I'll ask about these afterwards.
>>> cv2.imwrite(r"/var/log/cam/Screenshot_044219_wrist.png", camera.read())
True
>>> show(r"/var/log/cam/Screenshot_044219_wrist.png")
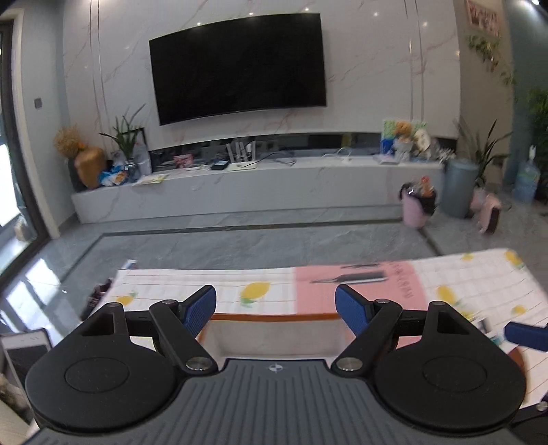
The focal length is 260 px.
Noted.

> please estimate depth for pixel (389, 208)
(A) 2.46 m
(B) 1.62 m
B
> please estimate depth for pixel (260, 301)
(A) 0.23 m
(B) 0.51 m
B
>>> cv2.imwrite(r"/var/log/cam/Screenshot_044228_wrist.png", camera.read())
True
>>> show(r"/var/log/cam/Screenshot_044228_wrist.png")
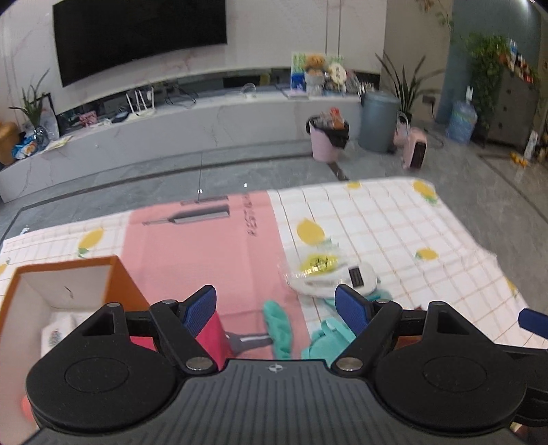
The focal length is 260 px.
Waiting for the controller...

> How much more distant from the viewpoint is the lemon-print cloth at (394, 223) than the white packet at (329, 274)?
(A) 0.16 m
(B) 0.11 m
B
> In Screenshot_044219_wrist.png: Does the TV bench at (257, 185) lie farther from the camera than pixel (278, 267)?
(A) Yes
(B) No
A
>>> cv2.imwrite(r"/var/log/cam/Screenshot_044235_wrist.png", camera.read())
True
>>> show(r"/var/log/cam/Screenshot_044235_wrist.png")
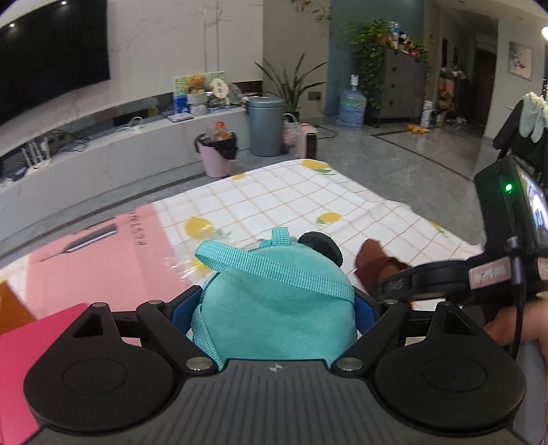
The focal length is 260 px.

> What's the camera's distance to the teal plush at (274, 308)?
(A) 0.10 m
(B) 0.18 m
A
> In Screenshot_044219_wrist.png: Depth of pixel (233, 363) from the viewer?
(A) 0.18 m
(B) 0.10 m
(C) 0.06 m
C
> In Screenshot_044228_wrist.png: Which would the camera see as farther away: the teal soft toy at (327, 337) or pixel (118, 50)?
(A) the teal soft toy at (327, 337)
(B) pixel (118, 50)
B
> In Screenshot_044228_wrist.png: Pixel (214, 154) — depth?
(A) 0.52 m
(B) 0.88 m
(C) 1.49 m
C
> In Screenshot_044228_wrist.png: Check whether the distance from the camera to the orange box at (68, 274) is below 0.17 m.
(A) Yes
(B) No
B
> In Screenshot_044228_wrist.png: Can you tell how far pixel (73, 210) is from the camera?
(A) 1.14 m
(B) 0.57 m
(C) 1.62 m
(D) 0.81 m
A
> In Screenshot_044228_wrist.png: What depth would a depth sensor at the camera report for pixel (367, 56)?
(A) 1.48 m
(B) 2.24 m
A
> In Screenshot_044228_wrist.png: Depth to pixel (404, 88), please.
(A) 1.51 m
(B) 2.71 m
A
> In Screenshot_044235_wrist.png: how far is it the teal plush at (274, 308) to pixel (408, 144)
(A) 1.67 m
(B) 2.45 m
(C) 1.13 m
B
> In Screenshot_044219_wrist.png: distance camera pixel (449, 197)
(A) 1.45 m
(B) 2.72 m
A
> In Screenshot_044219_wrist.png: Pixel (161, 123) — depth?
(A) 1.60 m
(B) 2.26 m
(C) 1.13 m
A
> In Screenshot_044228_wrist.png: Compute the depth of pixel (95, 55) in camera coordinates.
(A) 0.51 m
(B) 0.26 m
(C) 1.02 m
C
